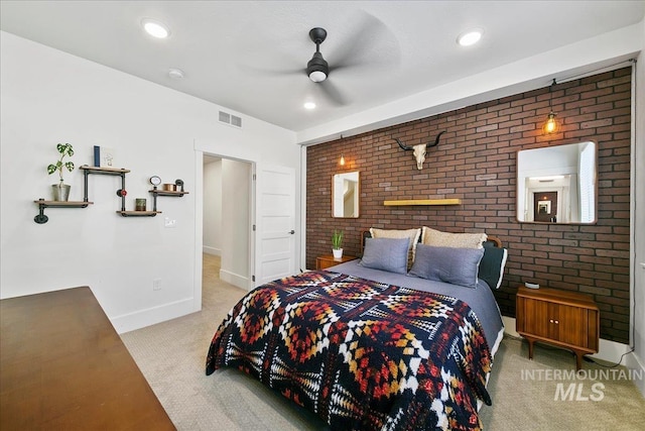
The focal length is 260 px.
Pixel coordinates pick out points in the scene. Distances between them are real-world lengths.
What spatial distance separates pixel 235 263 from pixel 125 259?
1985mm

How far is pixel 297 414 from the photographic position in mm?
1748

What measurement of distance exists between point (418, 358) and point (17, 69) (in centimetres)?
385

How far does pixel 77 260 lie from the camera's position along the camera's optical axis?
101 inches

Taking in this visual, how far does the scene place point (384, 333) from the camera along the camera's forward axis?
1.49 meters

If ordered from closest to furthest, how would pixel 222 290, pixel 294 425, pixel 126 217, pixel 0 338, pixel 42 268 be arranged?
pixel 0 338
pixel 294 425
pixel 42 268
pixel 126 217
pixel 222 290

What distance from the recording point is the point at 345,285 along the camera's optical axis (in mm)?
2320

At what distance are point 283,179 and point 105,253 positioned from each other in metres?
2.64

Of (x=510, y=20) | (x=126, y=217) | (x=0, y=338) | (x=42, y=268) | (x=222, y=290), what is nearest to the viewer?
(x=0, y=338)

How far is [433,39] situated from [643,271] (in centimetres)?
248

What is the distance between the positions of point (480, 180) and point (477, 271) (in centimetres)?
114

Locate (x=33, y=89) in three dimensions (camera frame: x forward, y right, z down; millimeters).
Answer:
(2348, -2601, -1135)

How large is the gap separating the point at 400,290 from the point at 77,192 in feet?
10.5

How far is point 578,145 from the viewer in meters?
2.44

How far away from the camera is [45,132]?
7.86 feet

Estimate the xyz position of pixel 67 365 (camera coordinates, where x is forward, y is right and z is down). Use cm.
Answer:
(85, -84, 49)

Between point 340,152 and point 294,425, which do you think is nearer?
point 294,425

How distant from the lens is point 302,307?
1848 millimetres

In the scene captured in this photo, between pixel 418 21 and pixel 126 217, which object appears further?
pixel 126 217

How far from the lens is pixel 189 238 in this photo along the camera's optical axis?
338 centimetres

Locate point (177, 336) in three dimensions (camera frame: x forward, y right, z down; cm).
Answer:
(277, -154, 129)

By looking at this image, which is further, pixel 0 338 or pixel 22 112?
pixel 22 112

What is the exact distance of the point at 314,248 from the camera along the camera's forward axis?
189 inches
